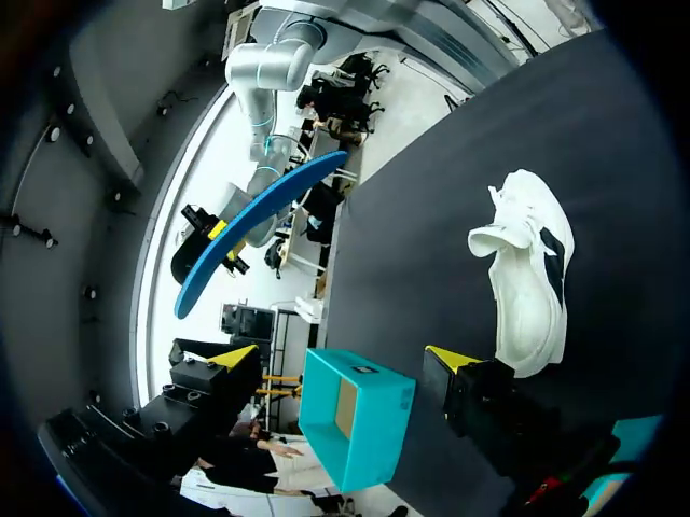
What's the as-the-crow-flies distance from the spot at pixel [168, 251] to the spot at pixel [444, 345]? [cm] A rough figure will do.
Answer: Around 331 centimetres.
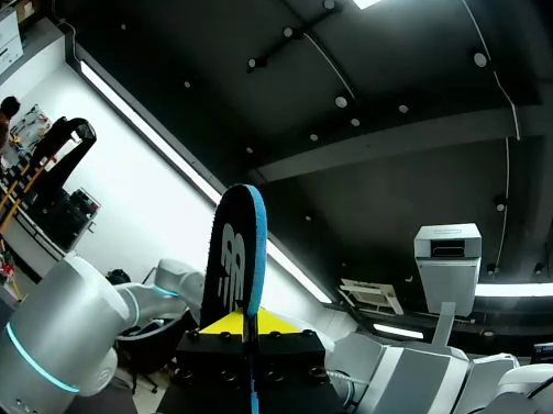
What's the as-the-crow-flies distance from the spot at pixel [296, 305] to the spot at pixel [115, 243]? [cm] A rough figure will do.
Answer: Around 338 centimetres.
